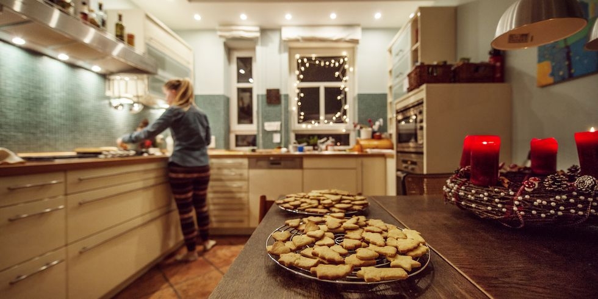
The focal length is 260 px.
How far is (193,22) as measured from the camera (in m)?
3.67

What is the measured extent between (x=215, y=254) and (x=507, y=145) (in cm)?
269

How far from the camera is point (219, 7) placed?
331 centimetres

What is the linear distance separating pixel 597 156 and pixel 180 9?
396 centimetres

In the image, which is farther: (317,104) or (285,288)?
(317,104)

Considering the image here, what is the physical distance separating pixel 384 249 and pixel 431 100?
1940 mm

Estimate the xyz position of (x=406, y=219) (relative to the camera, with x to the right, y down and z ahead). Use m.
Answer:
(0.31, 0.20, 0.76)

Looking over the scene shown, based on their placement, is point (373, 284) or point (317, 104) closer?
point (373, 284)

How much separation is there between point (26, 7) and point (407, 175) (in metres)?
2.38

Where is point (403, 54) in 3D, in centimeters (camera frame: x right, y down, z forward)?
(127, -117, 319)

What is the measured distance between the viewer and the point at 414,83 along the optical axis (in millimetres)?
2344

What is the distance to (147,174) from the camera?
6.91ft

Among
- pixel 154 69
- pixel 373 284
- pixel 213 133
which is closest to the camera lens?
pixel 373 284

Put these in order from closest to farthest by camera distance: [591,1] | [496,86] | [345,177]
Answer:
[591,1] → [496,86] → [345,177]

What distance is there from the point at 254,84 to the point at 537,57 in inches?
128

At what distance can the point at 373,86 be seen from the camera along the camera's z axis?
3.88m

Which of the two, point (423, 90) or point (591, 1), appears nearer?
point (591, 1)

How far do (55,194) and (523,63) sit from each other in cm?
301

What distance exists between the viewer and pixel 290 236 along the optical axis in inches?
22.3

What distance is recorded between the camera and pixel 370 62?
154 inches

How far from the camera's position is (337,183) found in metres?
3.02

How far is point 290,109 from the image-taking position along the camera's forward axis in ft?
12.8

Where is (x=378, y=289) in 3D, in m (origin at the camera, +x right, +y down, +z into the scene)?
(0.12, 0.21, 0.38)
